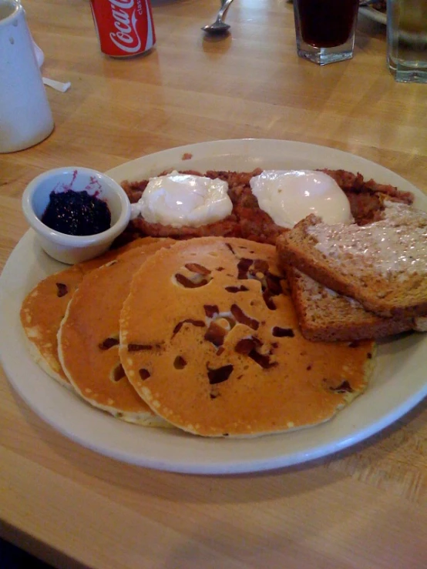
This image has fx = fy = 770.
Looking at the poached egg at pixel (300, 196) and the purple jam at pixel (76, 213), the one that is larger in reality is the poached egg.
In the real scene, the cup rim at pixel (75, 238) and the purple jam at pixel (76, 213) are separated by 2.8 centimeters, point to point.
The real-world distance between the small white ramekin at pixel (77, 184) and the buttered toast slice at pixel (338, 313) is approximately 20.4 centimeters.
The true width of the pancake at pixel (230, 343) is 13.6 centimeters.
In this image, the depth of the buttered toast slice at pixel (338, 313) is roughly 45.2 centimeters.
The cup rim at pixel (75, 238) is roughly 7.1 centimeters across.
